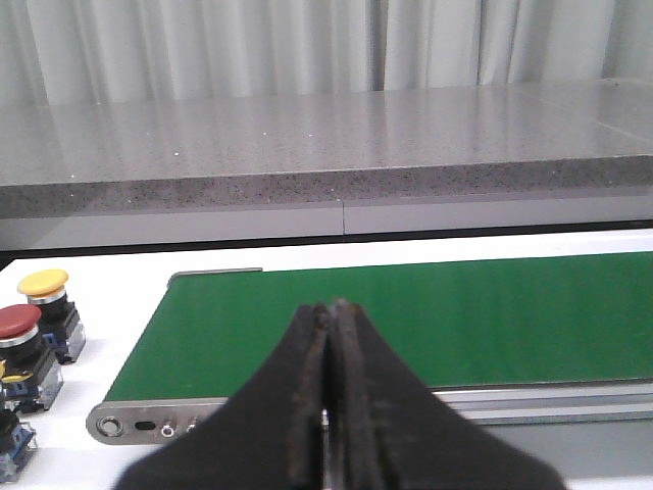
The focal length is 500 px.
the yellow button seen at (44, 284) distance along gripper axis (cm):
27.3
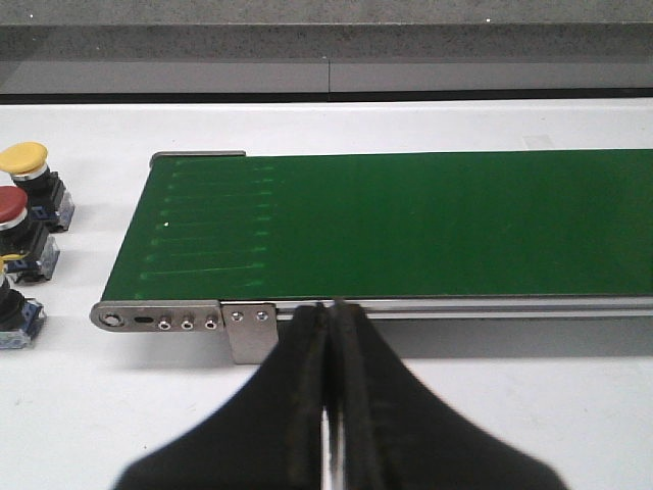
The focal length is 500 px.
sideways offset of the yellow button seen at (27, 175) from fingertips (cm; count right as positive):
-23.6
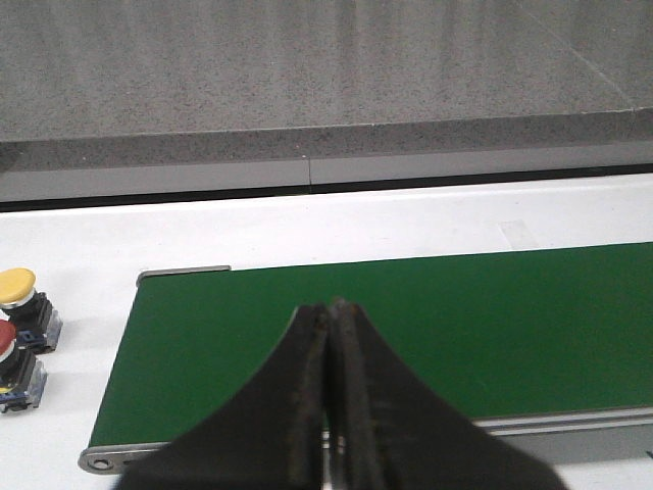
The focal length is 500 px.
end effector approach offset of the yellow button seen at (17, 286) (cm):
27.7
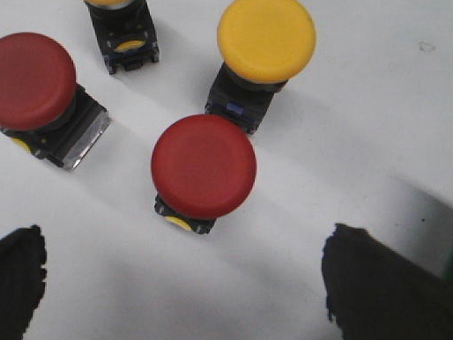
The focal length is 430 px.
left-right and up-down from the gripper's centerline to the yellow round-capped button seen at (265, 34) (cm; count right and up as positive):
(+3.1, +5.8)
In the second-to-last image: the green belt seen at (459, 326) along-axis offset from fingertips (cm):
22.9
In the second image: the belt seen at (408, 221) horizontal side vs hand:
right
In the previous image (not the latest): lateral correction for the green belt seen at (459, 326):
right
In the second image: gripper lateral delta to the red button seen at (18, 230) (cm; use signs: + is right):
-22.8
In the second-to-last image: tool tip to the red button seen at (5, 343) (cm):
35.2
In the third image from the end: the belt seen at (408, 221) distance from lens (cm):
36.6
